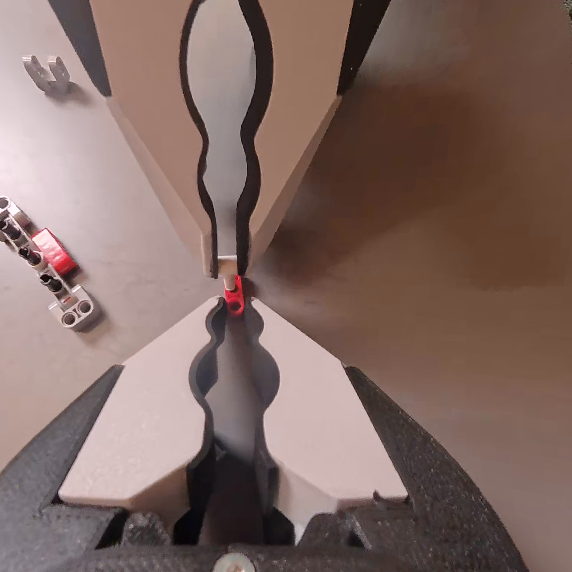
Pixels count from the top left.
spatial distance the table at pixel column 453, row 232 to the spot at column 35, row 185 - 19.8 centimeters
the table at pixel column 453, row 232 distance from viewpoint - 17.9 centimeters
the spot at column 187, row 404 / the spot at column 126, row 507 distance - 2.6 centimeters
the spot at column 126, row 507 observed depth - 5.4 centimeters
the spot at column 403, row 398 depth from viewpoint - 15.0 centimeters
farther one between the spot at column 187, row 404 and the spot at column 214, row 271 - the spot at column 214, row 271
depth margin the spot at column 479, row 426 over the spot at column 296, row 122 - 4.3 centimeters
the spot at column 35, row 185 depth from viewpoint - 16.3 centimeters
